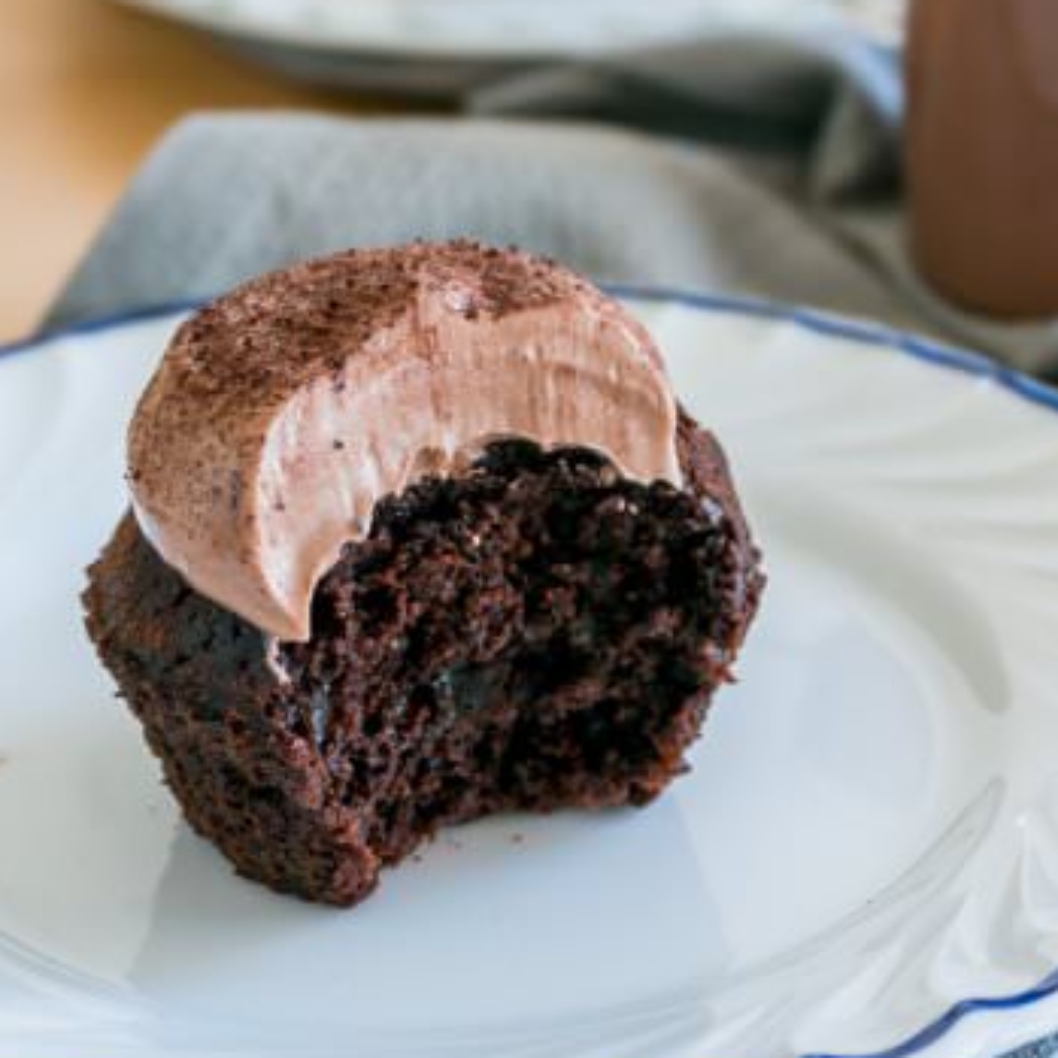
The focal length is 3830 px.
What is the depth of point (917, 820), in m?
0.430
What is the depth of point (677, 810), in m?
0.437
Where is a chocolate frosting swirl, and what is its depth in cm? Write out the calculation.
Pixel: (371, 407)
Edges: (134, 486), (632, 316)
Apparent span = sqrt((632 - 134)^2 + (486 - 316)^2) = 526 px
True span ≈ 5.8 cm
Distance from the camera = focal length * true span / apparent span = 3830 * 5.8 / 526 = 42.2 cm
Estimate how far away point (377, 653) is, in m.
0.430
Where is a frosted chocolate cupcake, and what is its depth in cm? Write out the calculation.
Pixel: (413, 559)
Edges: (140, 716), (680, 407)
Apparent span = sqrt((680 - 140)^2 + (716 - 407)^2) = 622 px
True span ≈ 6.9 cm
Distance from the camera = focal length * true span / apparent span = 3830 * 6.9 / 622 = 42.5 cm
